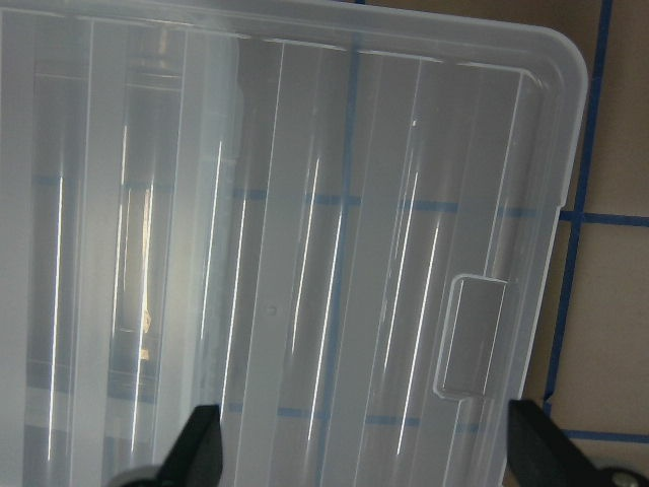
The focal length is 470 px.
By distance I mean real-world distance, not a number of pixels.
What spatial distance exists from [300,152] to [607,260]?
33.5 centimetres

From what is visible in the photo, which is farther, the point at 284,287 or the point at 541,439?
the point at 284,287

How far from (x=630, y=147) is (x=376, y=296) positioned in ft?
0.962

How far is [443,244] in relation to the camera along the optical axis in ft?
1.598

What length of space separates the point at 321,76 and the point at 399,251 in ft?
0.628

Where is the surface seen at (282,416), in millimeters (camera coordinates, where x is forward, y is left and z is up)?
(521, 48, -190)

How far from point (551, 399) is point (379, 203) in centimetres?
28.4

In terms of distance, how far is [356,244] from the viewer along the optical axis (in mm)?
489

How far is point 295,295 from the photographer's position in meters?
0.499

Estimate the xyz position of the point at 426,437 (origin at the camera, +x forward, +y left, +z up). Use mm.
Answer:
(521, -111, -213)

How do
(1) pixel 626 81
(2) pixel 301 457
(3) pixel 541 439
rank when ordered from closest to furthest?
1. (3) pixel 541 439
2. (1) pixel 626 81
3. (2) pixel 301 457

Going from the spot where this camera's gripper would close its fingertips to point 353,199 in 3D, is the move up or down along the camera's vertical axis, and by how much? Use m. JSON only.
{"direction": "up", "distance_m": 0.105}

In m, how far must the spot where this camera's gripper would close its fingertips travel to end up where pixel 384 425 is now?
0.390

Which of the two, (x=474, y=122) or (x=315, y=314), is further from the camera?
(x=315, y=314)

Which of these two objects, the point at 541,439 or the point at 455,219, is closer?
the point at 541,439

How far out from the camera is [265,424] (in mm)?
522

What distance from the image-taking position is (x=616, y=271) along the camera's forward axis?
0.486 meters

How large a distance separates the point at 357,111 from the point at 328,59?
5.7 cm

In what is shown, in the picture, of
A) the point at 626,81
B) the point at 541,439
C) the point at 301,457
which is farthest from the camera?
the point at 301,457

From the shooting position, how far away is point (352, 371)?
51.1 cm

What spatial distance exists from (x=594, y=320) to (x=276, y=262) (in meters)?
0.341

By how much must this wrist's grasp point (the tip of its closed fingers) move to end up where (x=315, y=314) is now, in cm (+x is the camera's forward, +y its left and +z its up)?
(34.2, 2.3, -1.6)

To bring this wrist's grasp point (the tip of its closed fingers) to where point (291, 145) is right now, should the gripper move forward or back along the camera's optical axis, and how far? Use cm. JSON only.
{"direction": "forward", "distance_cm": 31.5}

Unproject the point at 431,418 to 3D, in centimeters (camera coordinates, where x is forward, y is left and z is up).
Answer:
(51.7, -11.6, -19.1)

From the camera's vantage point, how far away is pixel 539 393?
20.06 inches

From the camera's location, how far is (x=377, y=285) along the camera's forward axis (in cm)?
49.6

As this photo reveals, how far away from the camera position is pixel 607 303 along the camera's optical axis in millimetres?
492
